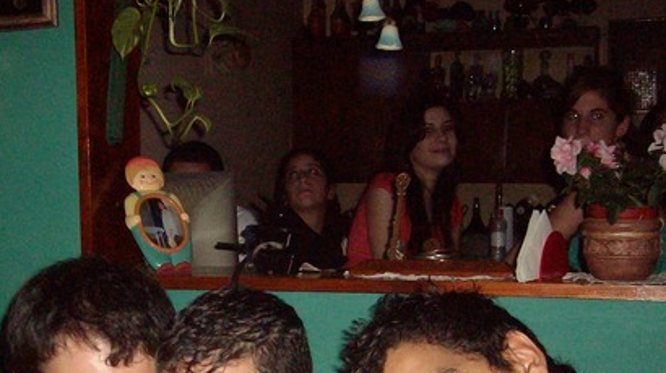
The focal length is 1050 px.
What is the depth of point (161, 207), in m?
2.762
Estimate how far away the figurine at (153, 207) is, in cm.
281.2
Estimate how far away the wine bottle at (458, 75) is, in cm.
558.5
